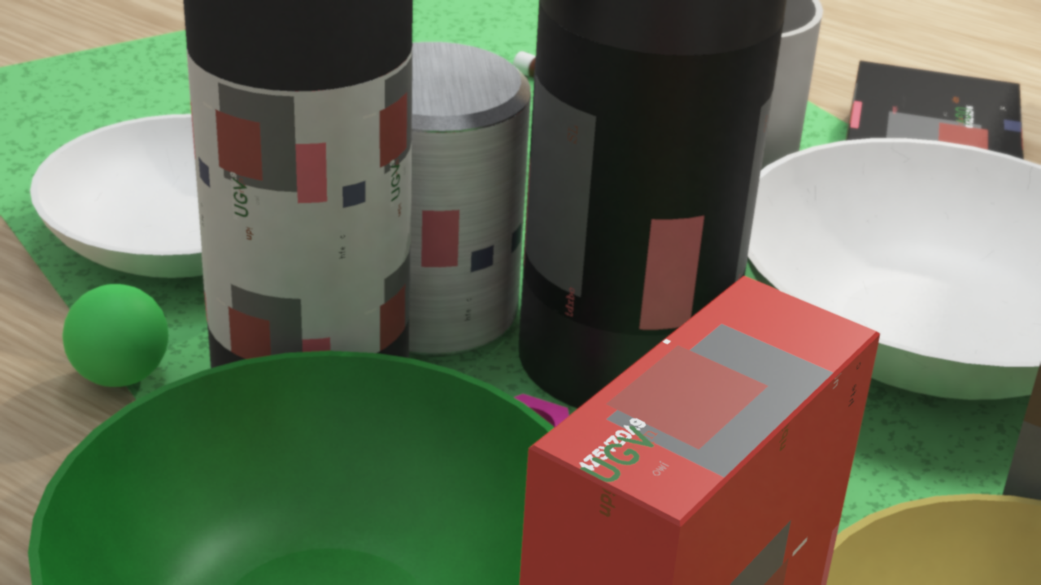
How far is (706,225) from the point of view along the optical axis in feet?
1.846

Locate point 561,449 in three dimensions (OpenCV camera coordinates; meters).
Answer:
(0.009, 0.033, 0.326)

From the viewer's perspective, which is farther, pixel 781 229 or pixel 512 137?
pixel 781 229

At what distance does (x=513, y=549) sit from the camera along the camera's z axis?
512 millimetres

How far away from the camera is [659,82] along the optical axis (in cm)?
52.6

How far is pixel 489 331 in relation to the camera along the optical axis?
2.077 feet

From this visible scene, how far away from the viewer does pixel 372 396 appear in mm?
546

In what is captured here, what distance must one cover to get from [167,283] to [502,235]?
0.157 m

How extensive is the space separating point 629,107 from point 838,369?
7.82 inches

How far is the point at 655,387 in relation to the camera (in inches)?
13.60

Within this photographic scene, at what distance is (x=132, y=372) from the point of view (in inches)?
23.23

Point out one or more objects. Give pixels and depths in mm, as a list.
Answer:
- ball [115,335]: 582 mm

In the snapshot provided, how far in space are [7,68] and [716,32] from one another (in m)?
0.467

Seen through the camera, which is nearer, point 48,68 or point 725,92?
point 725,92

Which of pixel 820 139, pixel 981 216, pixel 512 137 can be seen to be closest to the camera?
pixel 512 137

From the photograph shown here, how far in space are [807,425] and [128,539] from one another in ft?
0.821

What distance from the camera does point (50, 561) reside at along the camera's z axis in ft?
1.513

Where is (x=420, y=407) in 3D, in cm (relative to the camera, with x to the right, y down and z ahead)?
(-3.5, 4.0, 54.3)
